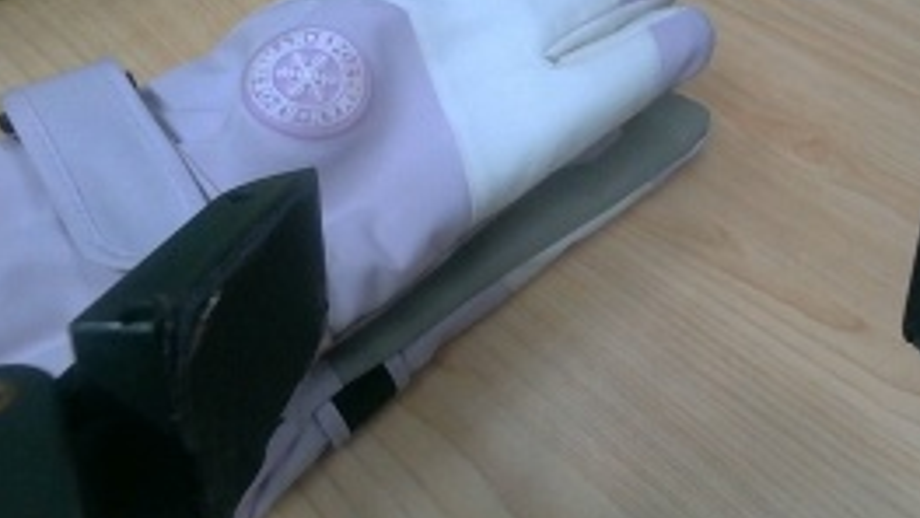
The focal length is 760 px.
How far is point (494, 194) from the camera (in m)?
0.182
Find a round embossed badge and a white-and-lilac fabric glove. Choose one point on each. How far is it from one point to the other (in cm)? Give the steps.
Round embossed badge: pixel (309, 85), depth ~ 17.9 cm
White-and-lilac fabric glove: pixel (484, 40), depth ~ 20.0 cm
Offset across the image ~ 4.2 cm
Depth offset = 20.0 - 17.9 = 2.1 cm
Straight-line distance = sqrt(offset across the image**2 + depth offset**2) = sqrt(4.2**2 + 2.1**2) = 4.7 cm
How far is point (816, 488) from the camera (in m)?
0.206
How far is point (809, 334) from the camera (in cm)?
23.6
